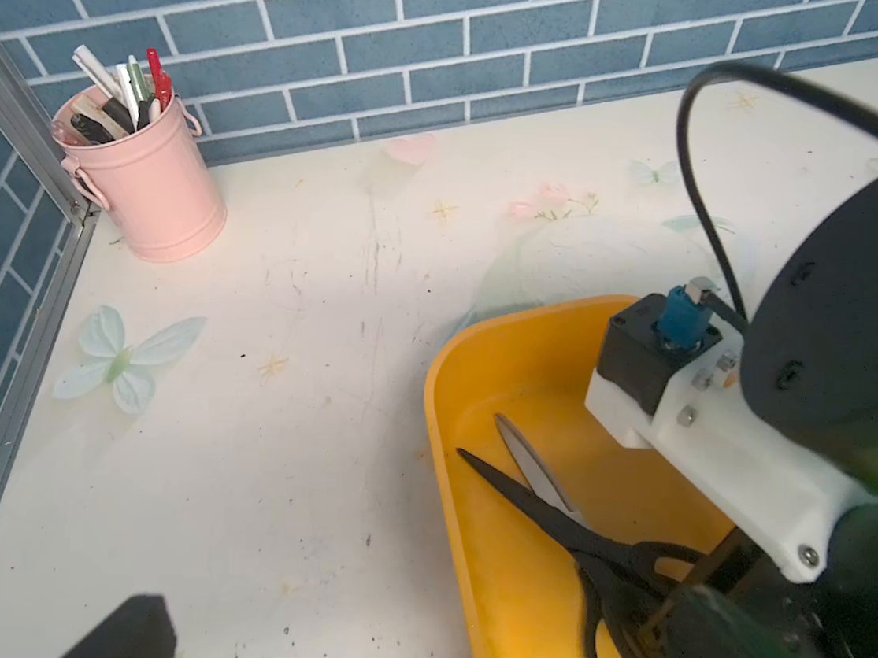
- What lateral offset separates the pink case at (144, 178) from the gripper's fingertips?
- 220 mm left.
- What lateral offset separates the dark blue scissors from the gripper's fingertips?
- 102 mm right.
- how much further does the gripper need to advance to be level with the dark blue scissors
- 109 mm.
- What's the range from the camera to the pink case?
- 425 mm.
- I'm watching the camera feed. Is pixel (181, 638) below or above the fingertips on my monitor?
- Below.
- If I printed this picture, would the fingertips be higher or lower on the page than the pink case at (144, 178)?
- Lower.
